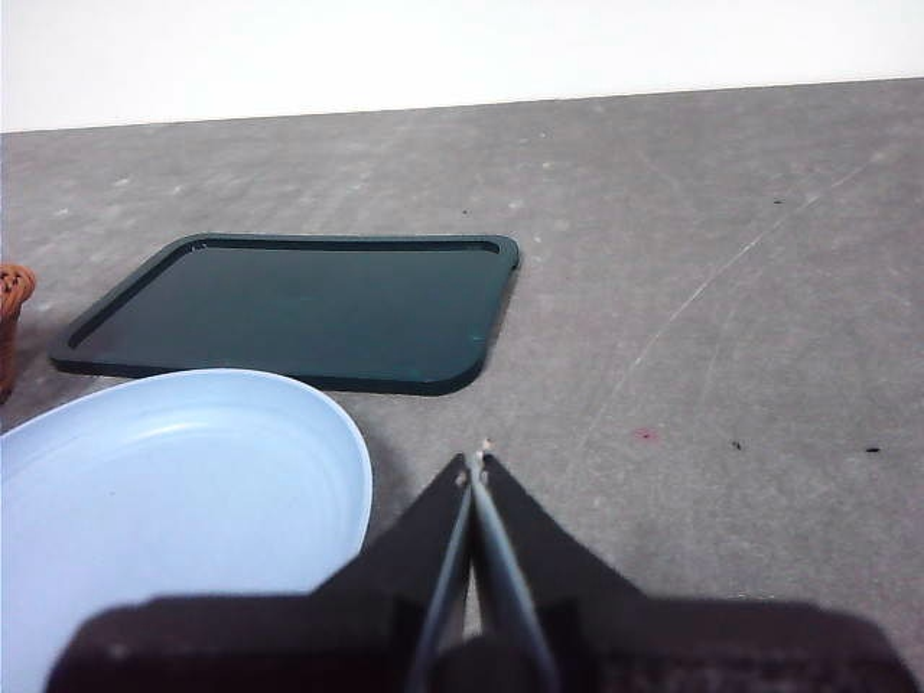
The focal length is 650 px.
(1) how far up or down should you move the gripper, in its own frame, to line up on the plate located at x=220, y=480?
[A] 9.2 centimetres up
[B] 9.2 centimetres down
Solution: B
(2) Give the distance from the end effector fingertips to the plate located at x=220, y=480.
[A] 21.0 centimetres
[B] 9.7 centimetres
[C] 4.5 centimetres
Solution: A
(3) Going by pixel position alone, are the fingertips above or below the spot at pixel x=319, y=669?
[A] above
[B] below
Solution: A
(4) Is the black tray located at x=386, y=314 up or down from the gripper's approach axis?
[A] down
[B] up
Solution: A
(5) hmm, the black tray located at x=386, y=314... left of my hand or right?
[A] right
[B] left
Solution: B
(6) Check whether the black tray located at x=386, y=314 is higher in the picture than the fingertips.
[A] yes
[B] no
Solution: A
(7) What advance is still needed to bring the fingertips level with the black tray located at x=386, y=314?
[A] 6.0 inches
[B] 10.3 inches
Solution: B
